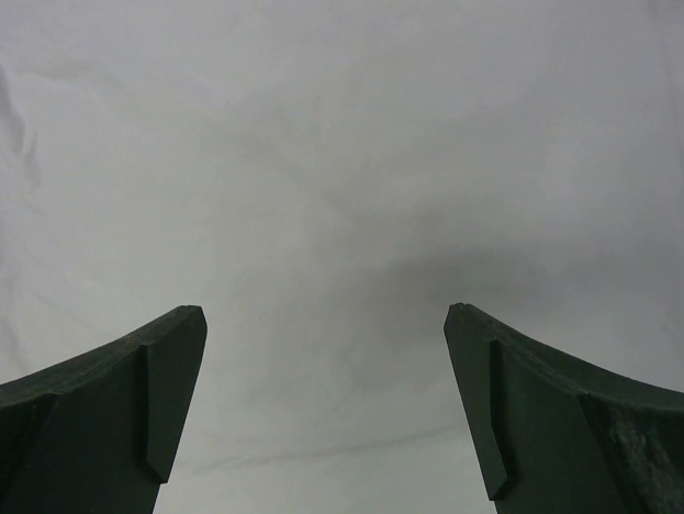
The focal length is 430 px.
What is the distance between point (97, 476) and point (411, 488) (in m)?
0.186

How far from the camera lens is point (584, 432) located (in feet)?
0.218

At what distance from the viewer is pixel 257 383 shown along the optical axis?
0.249 meters

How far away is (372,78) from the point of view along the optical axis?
20.5cm

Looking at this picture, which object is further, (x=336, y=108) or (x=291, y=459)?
(x=291, y=459)

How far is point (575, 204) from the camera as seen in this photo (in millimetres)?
185

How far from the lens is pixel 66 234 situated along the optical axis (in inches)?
10.96

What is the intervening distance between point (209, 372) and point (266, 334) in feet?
0.158

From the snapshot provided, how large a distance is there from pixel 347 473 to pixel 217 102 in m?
0.216

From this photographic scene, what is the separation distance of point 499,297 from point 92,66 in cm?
26.4

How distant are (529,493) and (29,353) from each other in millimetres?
342

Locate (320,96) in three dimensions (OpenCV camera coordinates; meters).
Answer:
(-0.011, -0.080, 0.214)

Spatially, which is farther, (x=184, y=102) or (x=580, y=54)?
(x=184, y=102)

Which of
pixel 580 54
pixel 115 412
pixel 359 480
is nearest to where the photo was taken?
pixel 115 412

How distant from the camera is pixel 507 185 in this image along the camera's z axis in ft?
0.633

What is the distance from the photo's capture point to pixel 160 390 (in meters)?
0.112

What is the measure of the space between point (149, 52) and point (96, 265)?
0.134 metres

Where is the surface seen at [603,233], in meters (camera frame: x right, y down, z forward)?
(0.112, -0.010, 0.184)

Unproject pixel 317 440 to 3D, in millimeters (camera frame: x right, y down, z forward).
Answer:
(-14, 104, 241)

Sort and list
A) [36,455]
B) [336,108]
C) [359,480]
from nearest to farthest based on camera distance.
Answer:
1. [36,455]
2. [336,108]
3. [359,480]

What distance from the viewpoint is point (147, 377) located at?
0.104 meters

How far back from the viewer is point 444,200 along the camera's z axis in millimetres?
202
